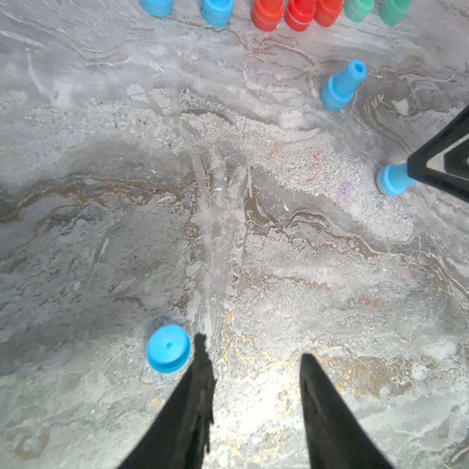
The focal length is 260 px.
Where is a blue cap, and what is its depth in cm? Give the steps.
Location: (169, 347)
Opposite edges: (147, 347), (190, 351)
Size in the image = √((190 − 147)² + (351 − 347)²) = 43 px
Actual size ≈ 2.6 cm
Distance = focal length × actual size / size in the image = 260 × 2.6 / 43 = 15.7 cm
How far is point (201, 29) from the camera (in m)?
0.21
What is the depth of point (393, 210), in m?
0.24
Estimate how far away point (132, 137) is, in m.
0.18
